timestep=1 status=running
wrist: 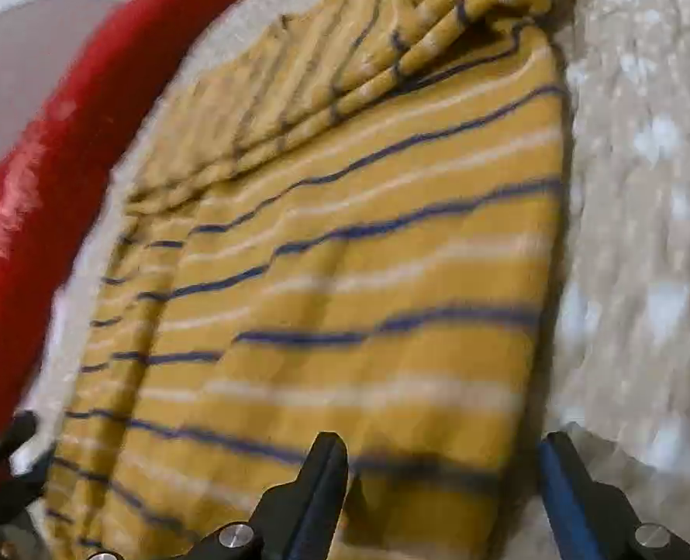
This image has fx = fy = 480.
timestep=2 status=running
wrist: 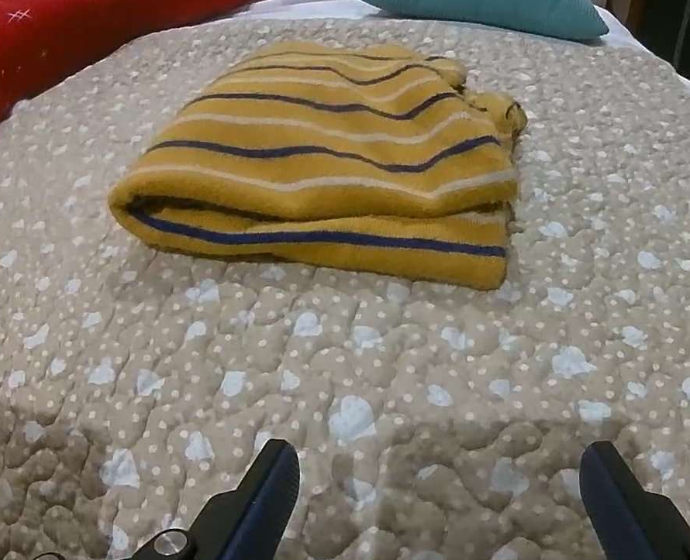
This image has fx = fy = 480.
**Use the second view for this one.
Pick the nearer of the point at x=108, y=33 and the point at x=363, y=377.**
the point at x=363, y=377

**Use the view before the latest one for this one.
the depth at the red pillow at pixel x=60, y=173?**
58.3 cm

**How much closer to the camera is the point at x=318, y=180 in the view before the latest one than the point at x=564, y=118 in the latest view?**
16.0 cm

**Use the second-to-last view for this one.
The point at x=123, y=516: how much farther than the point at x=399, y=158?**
3.1 cm

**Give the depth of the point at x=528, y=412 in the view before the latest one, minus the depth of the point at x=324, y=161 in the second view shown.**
-12.1 cm

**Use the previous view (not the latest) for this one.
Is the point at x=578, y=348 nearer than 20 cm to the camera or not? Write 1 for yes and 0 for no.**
1

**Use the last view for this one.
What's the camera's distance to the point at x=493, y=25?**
68.9 cm

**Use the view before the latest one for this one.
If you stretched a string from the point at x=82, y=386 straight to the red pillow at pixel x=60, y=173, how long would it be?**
38.3 cm

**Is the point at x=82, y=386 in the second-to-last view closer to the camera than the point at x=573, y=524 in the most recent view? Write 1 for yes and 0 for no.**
0

